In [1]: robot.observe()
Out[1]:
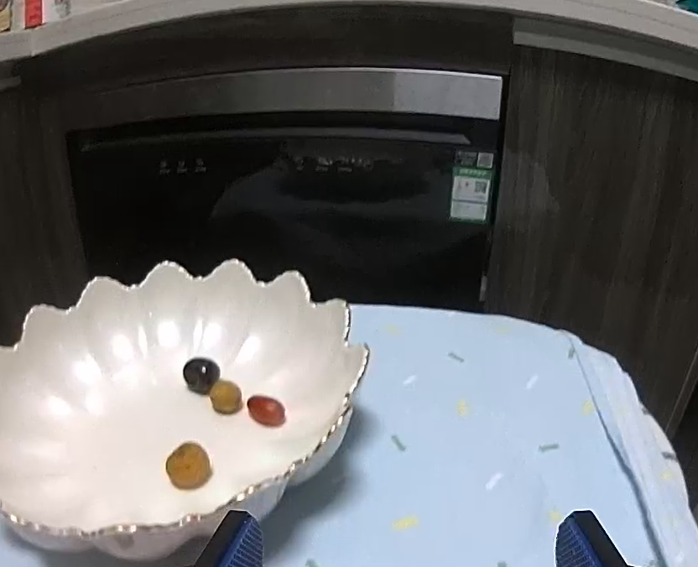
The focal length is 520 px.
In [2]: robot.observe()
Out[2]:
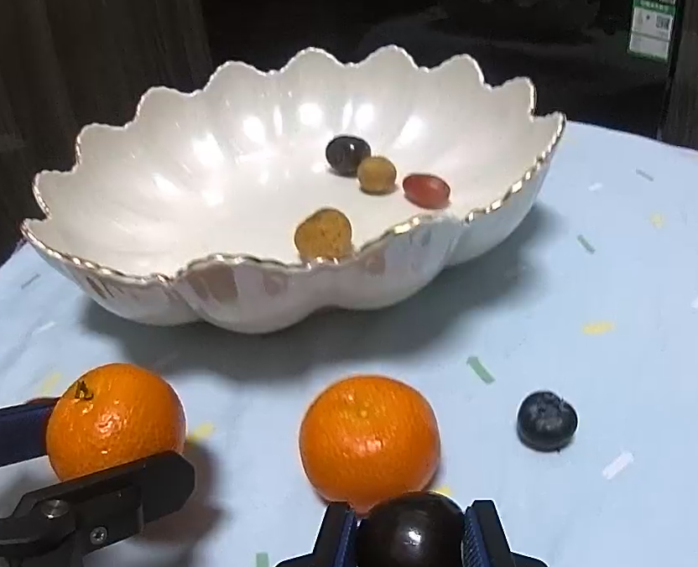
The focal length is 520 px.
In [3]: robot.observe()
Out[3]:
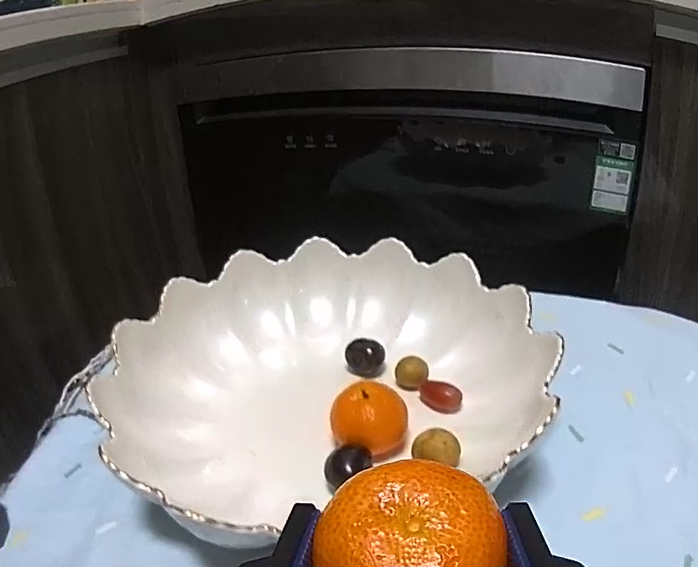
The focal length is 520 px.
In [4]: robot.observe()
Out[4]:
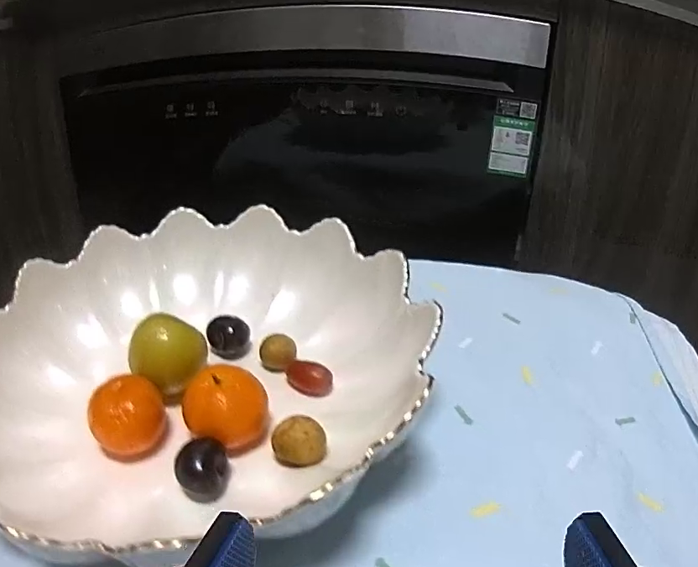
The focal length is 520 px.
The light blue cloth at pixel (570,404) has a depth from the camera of 11 in.
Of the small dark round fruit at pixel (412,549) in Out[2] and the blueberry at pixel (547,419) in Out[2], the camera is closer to the small dark round fruit.
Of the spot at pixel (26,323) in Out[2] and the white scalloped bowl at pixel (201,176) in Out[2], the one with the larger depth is the white scalloped bowl at pixel (201,176) in Out[2].
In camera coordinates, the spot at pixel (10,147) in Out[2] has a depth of 19 in.
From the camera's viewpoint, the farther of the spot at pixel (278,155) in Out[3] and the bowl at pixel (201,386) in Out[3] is the spot at pixel (278,155) in Out[3].
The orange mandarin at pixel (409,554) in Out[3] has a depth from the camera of 3 in.
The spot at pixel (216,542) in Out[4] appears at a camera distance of 4 in.
